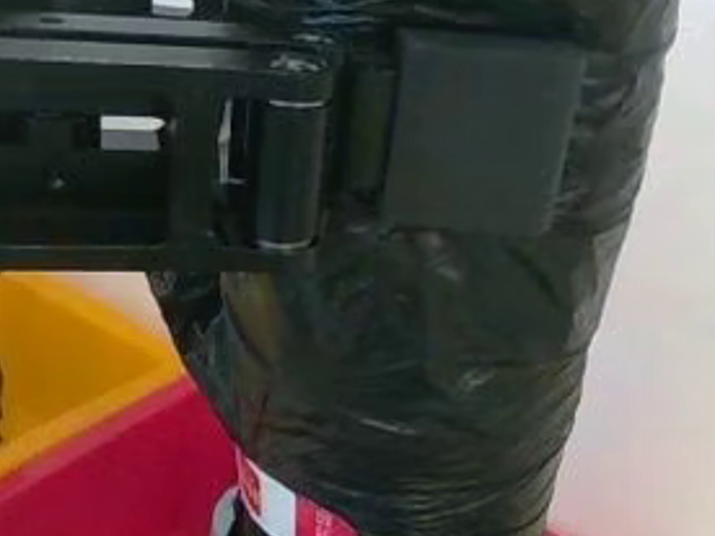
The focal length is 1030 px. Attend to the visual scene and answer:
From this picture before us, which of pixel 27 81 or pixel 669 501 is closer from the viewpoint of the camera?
pixel 27 81

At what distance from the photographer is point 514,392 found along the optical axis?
0.124 metres

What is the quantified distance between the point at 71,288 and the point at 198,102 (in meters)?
0.359

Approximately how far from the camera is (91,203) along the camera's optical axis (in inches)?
3.70

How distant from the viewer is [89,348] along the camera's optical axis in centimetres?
43.0

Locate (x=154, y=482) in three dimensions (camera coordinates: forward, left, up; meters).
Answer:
(0.392, 0.079, -0.084)

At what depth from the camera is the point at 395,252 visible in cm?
11.2

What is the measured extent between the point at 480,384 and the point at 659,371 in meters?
0.231

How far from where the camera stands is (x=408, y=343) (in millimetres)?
118

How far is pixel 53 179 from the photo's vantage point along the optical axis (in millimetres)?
92

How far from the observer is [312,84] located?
0.321ft

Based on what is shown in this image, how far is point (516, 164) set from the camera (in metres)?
0.105

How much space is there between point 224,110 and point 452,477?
0.056m

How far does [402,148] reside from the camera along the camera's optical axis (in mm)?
103

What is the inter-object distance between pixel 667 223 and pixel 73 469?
212 mm

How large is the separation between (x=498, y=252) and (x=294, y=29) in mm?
32

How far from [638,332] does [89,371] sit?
22.9cm

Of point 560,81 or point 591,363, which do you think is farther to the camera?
point 591,363

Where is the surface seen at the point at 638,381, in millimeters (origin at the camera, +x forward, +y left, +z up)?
(341, -93, -38)

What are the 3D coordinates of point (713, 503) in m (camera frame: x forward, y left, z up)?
(0.338, -0.119, -0.079)
